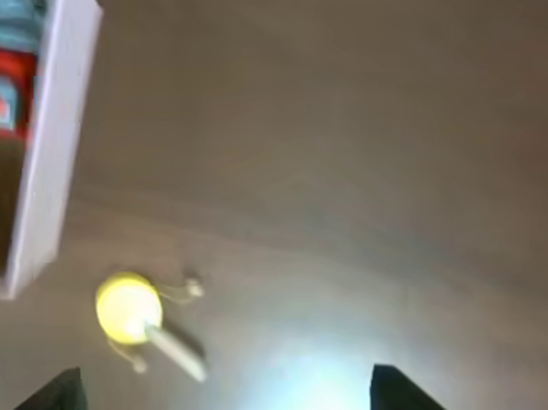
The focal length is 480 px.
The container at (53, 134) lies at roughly 276 mm from the camera.
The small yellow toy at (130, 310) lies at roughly 357 mm from the camera.
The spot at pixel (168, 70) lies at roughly 348 mm from the camera.
